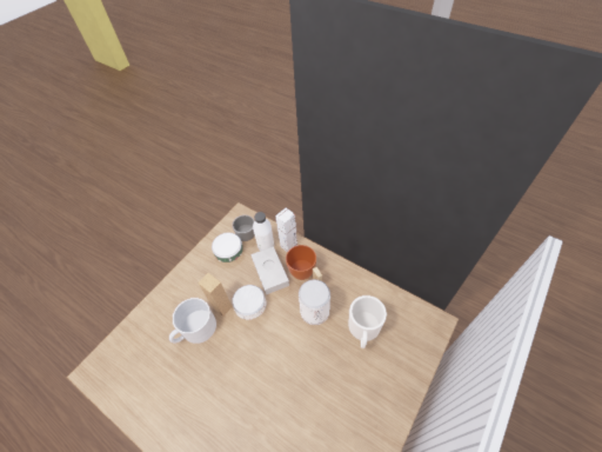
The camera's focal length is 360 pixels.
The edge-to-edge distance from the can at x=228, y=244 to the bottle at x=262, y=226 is 43 mm.
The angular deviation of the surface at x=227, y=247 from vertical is 89°.
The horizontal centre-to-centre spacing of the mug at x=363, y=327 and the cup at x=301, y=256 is 224 mm.
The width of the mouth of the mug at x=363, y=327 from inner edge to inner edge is 75 mm.
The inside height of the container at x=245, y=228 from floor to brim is 40 mm.
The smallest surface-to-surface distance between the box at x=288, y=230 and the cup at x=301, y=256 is 29 mm.
